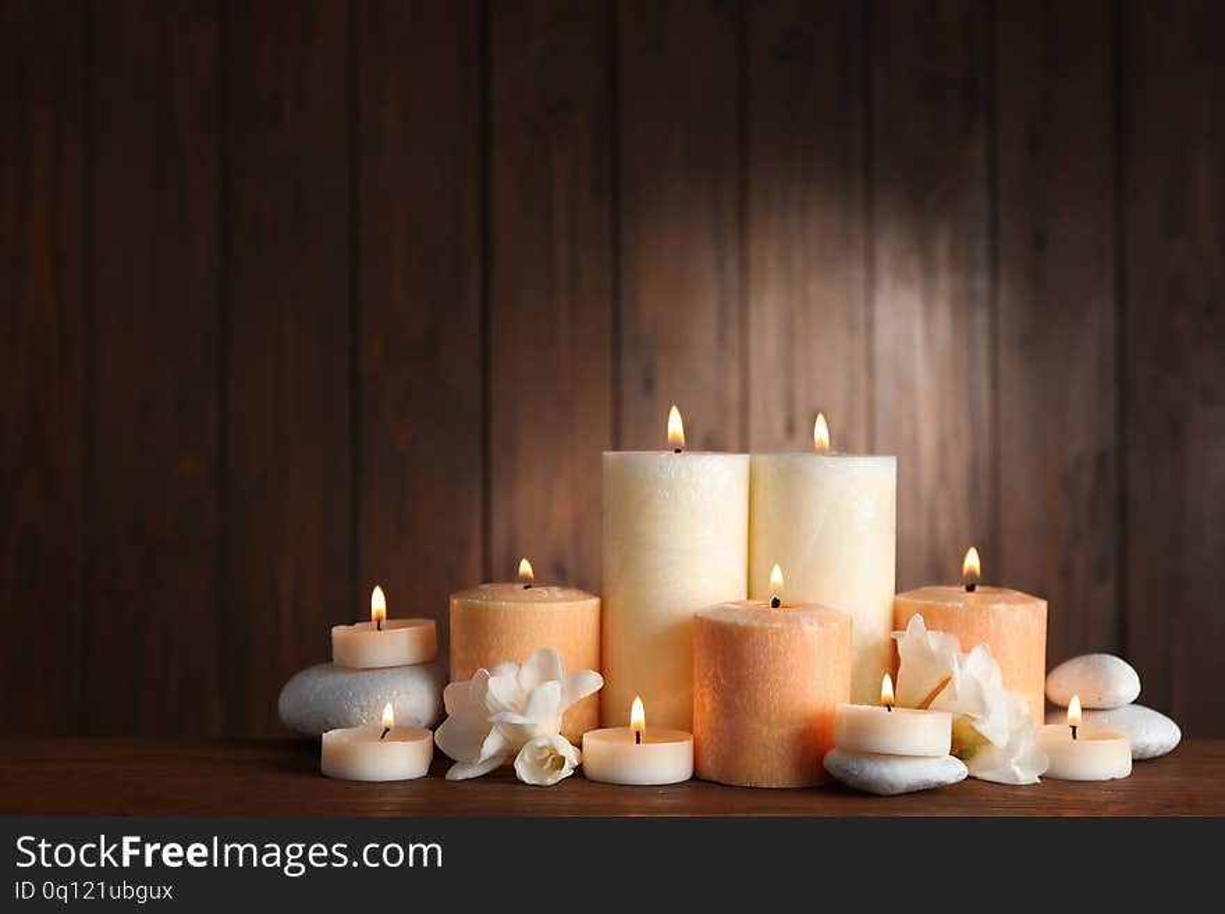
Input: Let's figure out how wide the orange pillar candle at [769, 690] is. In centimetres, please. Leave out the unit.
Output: 5.6
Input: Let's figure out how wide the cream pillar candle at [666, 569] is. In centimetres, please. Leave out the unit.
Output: 5.3
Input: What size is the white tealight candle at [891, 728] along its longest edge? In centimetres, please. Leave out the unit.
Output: 4.1
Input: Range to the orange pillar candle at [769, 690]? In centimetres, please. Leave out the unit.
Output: 67.9
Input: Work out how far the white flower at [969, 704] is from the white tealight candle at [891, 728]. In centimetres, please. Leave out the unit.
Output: 3.8
